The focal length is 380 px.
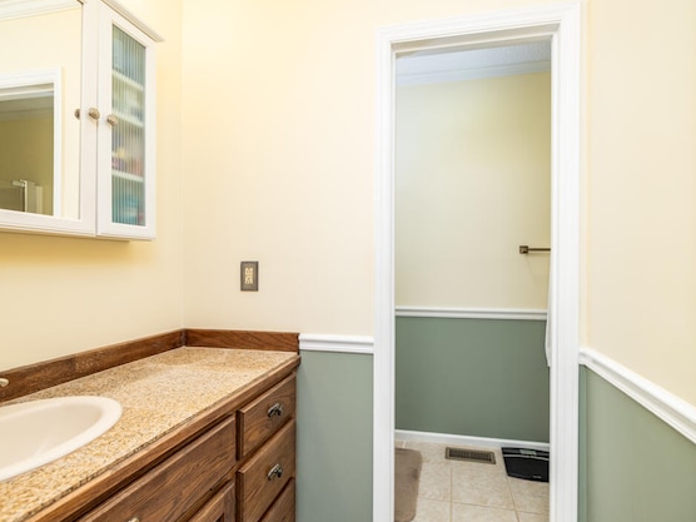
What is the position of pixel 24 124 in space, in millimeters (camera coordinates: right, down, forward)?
(-819, -345, 922)

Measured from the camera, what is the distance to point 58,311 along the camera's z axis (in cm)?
109

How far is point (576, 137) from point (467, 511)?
1769mm

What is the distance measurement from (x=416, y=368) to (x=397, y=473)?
68 centimetres

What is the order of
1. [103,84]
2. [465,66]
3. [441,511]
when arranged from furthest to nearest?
[465,66]
[441,511]
[103,84]

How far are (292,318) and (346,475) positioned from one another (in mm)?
651

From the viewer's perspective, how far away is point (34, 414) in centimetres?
85

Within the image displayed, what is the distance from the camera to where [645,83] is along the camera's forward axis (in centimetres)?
102

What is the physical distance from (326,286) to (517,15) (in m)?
1.22

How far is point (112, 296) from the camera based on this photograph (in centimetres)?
129

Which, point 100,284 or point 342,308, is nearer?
point 100,284

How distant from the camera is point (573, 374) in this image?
141 cm

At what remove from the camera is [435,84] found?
2666mm

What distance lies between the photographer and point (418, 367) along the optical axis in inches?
105

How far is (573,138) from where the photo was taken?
4.62ft

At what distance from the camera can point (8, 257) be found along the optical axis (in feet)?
3.14

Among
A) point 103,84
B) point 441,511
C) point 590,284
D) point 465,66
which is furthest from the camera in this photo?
point 465,66

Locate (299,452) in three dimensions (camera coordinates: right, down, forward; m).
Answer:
(-0.20, 0.77, 1.53)

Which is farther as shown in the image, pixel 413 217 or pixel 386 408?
pixel 413 217

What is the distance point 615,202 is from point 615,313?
337mm

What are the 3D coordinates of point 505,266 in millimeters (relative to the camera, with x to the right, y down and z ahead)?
(1022, 32, 2552)

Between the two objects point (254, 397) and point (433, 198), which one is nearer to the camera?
point (254, 397)

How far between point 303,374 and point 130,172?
3.23 ft
